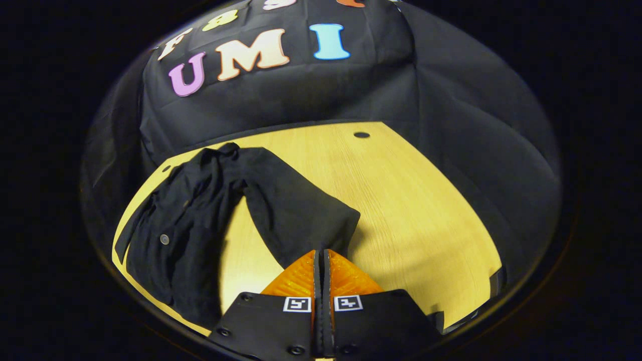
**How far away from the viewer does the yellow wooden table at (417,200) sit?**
0.259 m

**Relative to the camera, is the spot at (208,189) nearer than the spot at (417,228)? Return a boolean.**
false

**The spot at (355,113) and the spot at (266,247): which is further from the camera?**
the spot at (355,113)

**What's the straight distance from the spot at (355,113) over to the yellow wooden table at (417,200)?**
0.666 m

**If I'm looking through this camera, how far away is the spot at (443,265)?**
0.164 m

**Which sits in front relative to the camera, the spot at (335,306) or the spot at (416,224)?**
the spot at (335,306)

